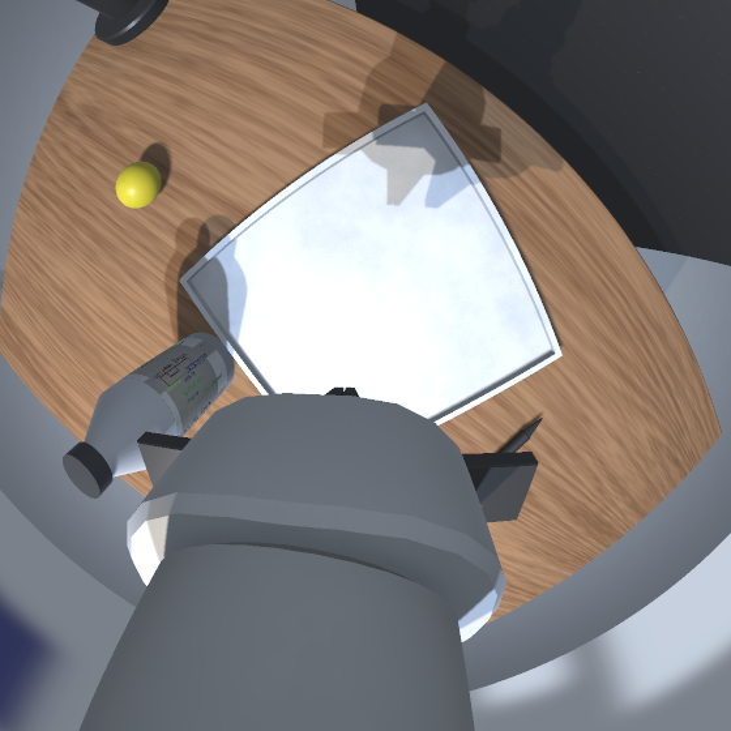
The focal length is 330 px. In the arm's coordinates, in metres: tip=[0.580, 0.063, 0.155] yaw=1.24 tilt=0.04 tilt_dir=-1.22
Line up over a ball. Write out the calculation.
Ball: pixel (139, 184)
Spot straight below the gripper: (363, 317)
Error right in the picture ≈ -0.172 m
Error up in the picture ≈ 0.113 m
Picture right, in the arm's axes = (cos(yaw), sin(yaw)) = (cos(1.24), sin(1.24)) = (0.325, 0.946)
Picture up, in the arm's axes = (-sin(yaw), cos(yaw)) = (-0.946, 0.325)
Move = error right · picture right + error up · picture up = -0.172 · (0.325, 0.946) + 0.113 · (-0.946, 0.325) = (-0.163, -0.126) m
Target = tip + move = (0.580, 0.063) + (-0.163, -0.126) = (0.417, -0.063) m
Distance to move = √((-0.163)² + (-0.126)²) = 0.206 m
Lined up before the move (within 0.02 m)? 0.206 ≥ 0.02, so no
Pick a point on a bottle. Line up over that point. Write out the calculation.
Bottle: pixel (149, 407)
Spot straight below the gripper: (363, 317)
Error right in the picture ≈ -0.119 m
Error up in the picture ≈ -0.028 m
Picture right, in the arm's axes = (cos(yaw), sin(yaw)) = (cos(1.24), sin(1.24)) = (0.325, 0.946)
Picture up, in the arm's axes = (-sin(yaw), cos(yaw)) = (-0.946, 0.325)
Move = error right · picture right + error up · picture up = -0.119 · (0.325, 0.946) + (-0.028) · (-0.946, 0.325) = (-0.012, -0.122) m
Target = tip + move = (0.580, 0.063) + (-0.012, -0.122) = (0.568, -0.059) m
Distance to move = √((-0.012)² + (-0.122)²) = 0.123 m
Lined up before the move (within 0.02 m)? 0.123 ≥ 0.02, so no
